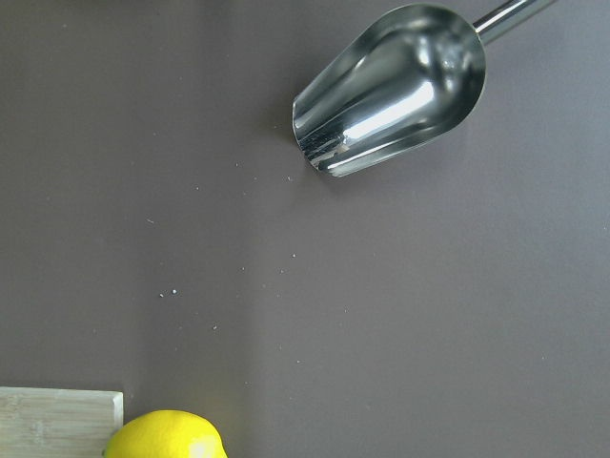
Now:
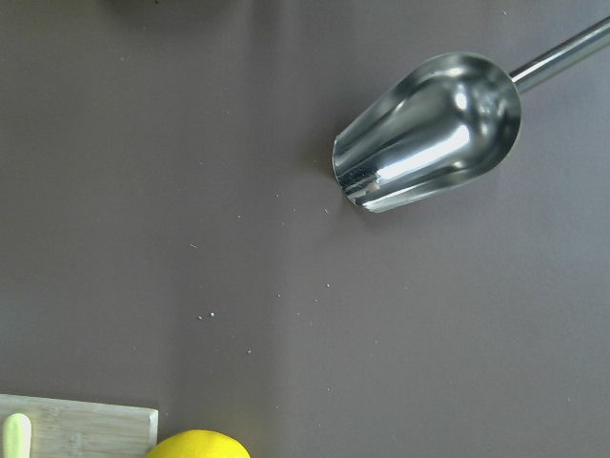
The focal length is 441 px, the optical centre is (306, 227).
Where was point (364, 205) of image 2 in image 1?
[328, 170]
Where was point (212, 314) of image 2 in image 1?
[173, 291]
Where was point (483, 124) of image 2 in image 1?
[448, 79]
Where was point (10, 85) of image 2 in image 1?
out of view
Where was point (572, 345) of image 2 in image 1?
[544, 305]
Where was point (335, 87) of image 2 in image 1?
[292, 46]
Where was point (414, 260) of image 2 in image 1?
[382, 226]
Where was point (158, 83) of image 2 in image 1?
[104, 47]
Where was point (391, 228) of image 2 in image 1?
[357, 193]
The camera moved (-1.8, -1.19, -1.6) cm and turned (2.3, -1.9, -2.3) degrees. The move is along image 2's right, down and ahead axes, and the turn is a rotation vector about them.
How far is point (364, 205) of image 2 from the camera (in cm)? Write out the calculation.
Same point in image 1: (328, 170)
Lens distortion: small
Without the rotation = (328, 170) rotated by (-2.3, 1.9, 2.3) degrees = (344, 189)
Shift in x = 344 - 364 = -20 px
Pixels from centre = 344 - 306 = 38 px
Depth = (focal length * move right - pixels from centre * move ahead) / shift = (441 * (-1.8) - 38 * (-1.6)) / (-20) = (-793.8 - (-60.8)) / (-20) = -733 / (-20) = 36.6 cm
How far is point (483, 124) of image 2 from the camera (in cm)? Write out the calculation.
Same point in image 1: (448, 79)
Lens distortion: small
Without the rotation = (448, 79) rotated by (-2.3, 1.9, 2.3) degrees = (468, 103)
Shift in y = 103 - 124 = -21 px
Pixels from centre = 103 - 227 = -124 px
Depth = (focal length * move down - pixels from centre * move ahead) / shift = (441 * (-1.19) - (-124) * (-1.6)) / (-21) = (-524.79 - 198.4) / (-21) = -723.19 / (-21) = 34.4 cm
